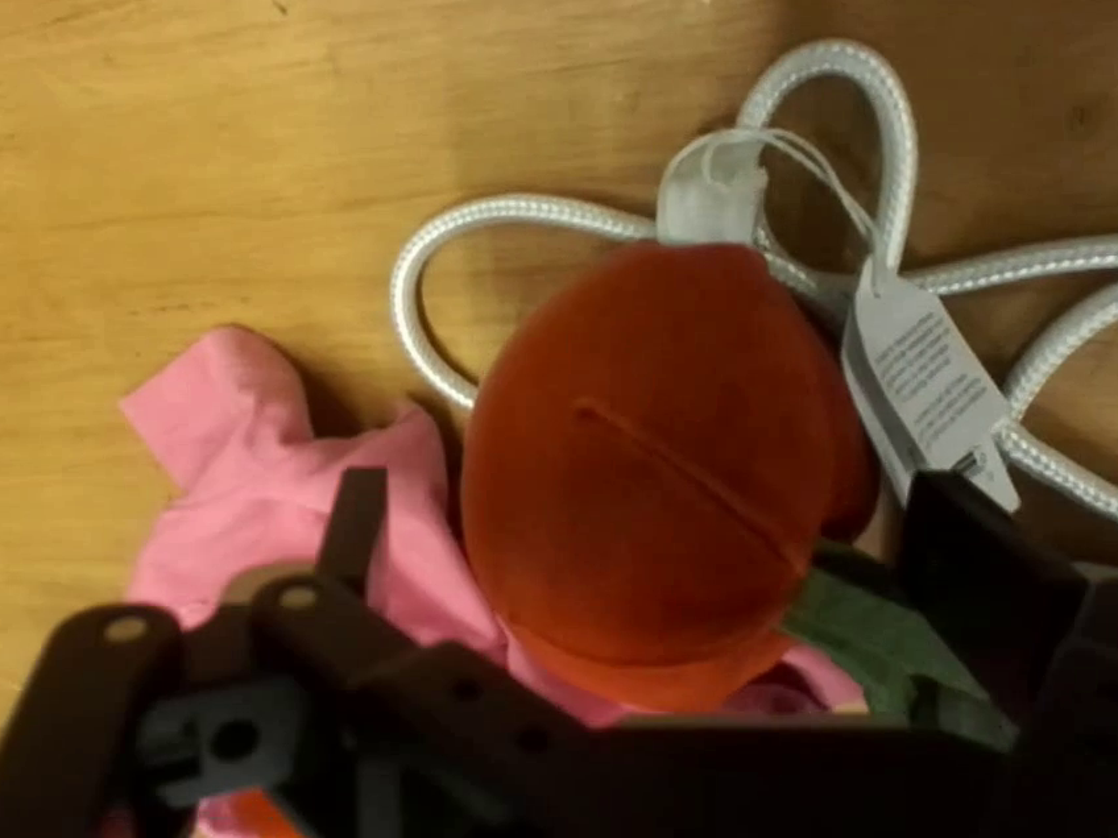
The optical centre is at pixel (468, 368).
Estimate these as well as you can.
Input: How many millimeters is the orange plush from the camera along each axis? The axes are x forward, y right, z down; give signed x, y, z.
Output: 152, 32, 14
